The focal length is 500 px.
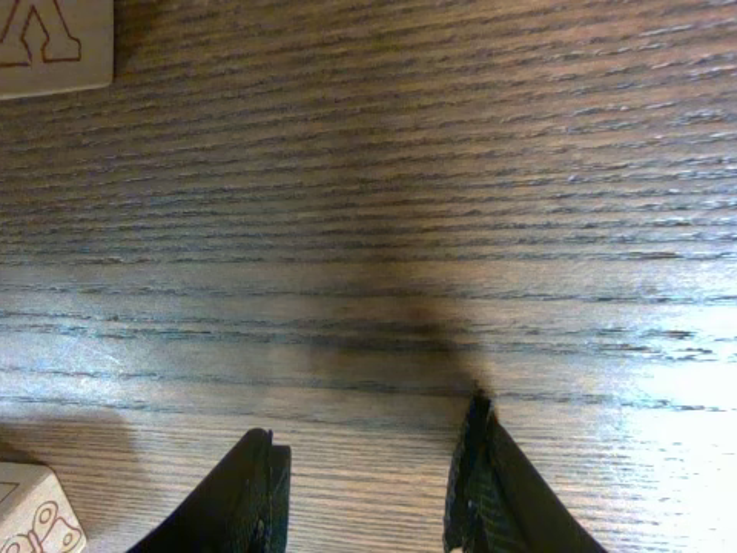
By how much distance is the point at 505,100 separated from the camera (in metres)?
0.075

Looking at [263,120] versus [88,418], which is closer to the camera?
[263,120]

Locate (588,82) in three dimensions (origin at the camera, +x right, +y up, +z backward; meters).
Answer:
(0.031, 0.028, -0.072)

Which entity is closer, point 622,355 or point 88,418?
point 622,355

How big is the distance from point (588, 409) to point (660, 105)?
5.3 cm

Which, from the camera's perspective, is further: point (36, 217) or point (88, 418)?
point (88, 418)

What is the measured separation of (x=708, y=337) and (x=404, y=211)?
0.054 metres

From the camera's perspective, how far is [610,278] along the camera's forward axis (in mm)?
83

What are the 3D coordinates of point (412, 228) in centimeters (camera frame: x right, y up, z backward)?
(0.7, 0.8, -8.5)

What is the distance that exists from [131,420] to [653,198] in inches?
4.61

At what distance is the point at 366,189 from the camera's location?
8.4 cm

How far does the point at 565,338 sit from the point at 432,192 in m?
0.035

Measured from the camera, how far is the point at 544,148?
0.251 ft

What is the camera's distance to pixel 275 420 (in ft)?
0.354

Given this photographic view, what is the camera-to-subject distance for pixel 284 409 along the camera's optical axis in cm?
10.6

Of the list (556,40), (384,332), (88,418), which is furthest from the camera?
(88,418)

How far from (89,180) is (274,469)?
64mm

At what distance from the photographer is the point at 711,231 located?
0.252 ft

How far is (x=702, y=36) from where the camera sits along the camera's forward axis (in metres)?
0.067

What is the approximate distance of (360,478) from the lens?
0.110m

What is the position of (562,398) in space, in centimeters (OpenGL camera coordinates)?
(3.5, -2.2, -9.3)

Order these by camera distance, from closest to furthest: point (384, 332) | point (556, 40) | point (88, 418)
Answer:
point (556, 40) → point (384, 332) → point (88, 418)

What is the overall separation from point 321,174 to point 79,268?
0.190 feet
